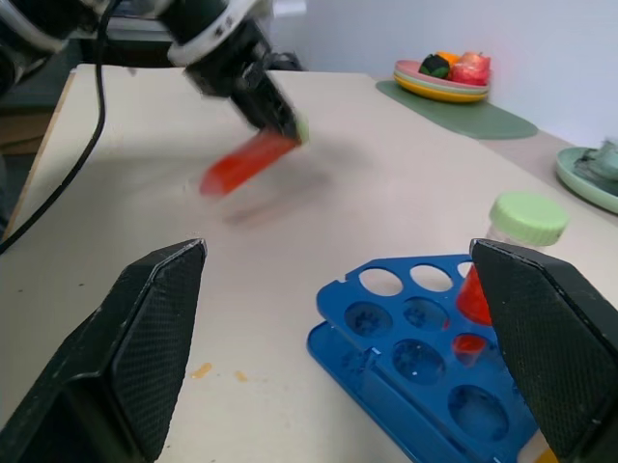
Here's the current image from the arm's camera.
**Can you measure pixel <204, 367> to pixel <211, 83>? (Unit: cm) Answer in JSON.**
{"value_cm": 21.0}

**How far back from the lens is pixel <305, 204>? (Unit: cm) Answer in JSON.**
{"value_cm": 37.8}

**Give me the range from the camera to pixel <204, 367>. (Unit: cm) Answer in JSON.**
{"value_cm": 22.8}

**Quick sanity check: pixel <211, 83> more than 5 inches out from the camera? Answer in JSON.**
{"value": true}

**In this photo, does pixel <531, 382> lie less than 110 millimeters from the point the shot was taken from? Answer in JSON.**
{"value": true}

